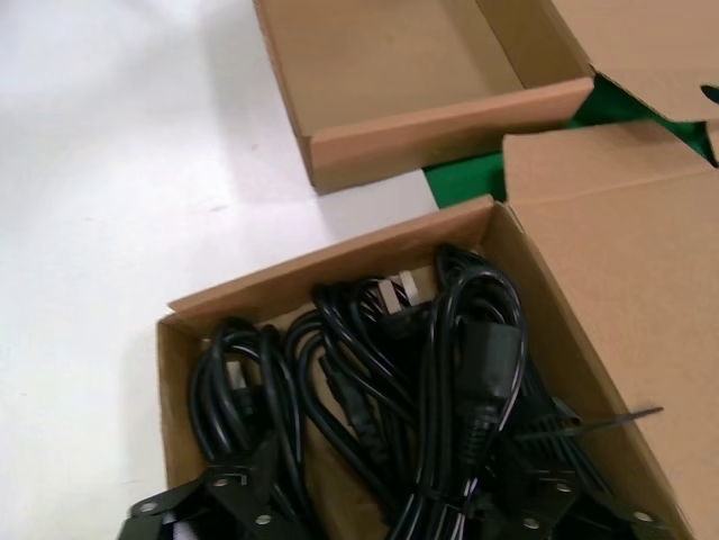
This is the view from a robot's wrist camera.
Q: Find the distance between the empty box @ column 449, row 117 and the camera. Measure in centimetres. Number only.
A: 25.1
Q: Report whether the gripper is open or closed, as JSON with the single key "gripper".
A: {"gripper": "open"}
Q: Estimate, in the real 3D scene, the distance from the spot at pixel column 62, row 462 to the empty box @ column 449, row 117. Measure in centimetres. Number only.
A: 29.2
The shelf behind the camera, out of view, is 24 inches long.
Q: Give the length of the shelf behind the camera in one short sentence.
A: The shelf is 24 inches long.
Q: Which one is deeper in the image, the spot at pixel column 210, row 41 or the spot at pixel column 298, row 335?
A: spot at pixel column 210, row 41
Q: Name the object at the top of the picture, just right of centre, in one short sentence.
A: It is an empty open cardboard box.
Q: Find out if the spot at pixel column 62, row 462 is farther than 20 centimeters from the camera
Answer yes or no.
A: Yes
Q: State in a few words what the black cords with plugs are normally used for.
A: Supplying mains power to electrical devices.
